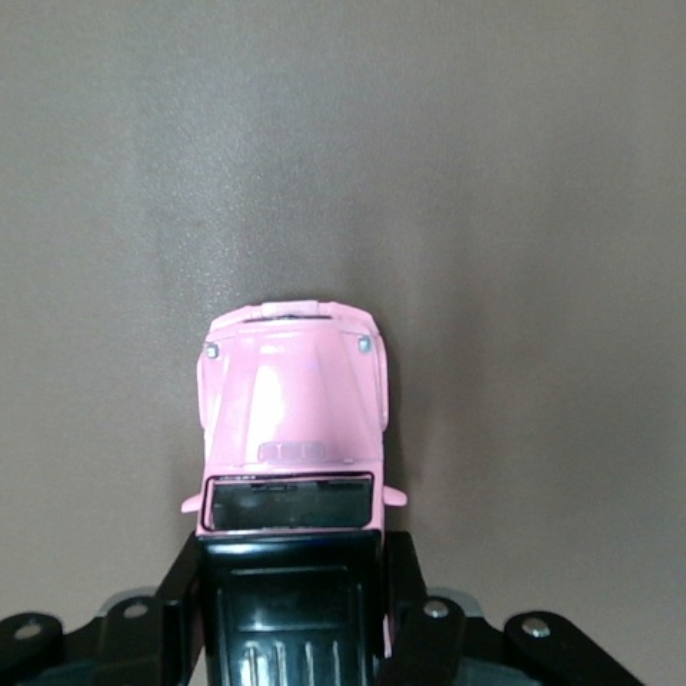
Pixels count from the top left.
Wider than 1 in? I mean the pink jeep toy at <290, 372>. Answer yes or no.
yes

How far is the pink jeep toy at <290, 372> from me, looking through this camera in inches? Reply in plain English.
5.6 in.

